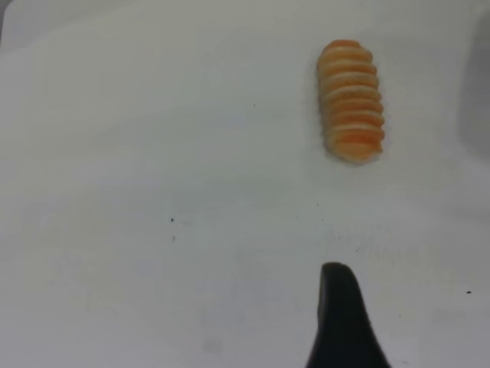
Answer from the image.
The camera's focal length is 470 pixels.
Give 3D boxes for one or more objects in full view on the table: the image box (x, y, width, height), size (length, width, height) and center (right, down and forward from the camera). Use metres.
orange ridged bread roll: [317, 40, 67, 123], [0.141, 0.062, 0.040], [0.114, -0.088, 0.514] m

